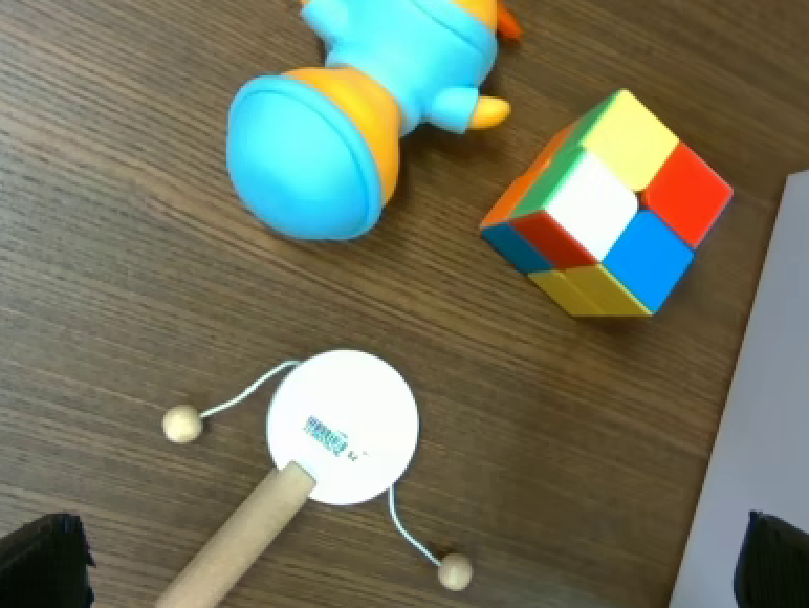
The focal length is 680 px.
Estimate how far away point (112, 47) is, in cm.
21.6
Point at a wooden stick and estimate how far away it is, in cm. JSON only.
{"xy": [277, 497], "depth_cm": 21.0}
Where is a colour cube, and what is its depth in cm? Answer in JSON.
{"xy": [598, 223], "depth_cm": 20.2}
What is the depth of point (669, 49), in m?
0.272
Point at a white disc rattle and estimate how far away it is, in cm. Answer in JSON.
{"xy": [342, 418], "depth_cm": 22.1}
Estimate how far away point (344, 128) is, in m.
0.185
